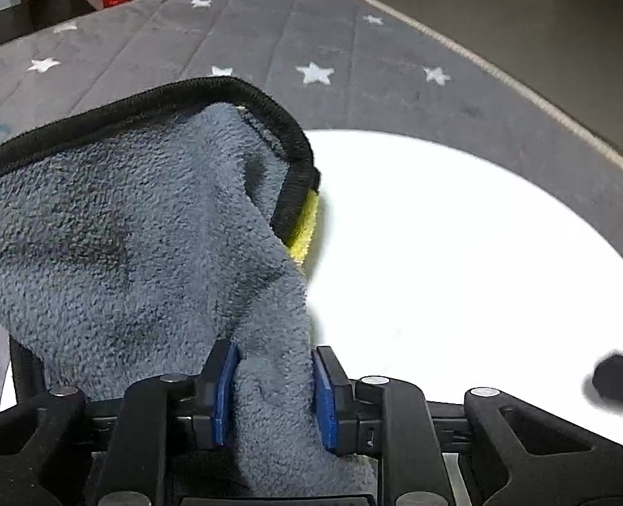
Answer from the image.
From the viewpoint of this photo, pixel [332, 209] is 20.7 cm away.
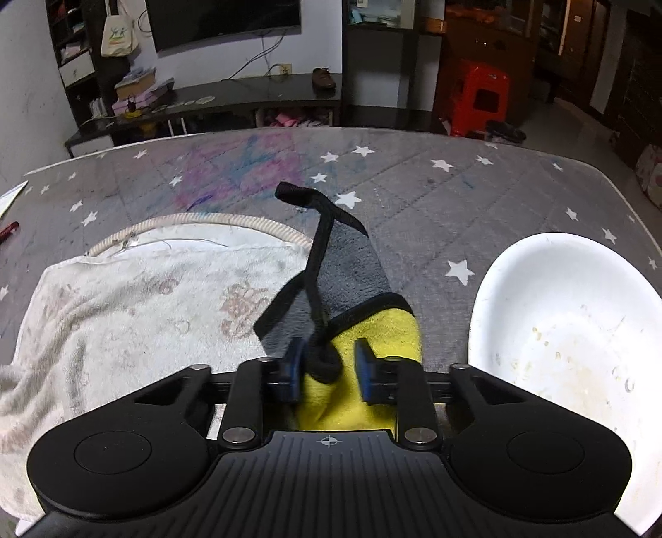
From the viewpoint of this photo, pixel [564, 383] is 15.0 cm away.
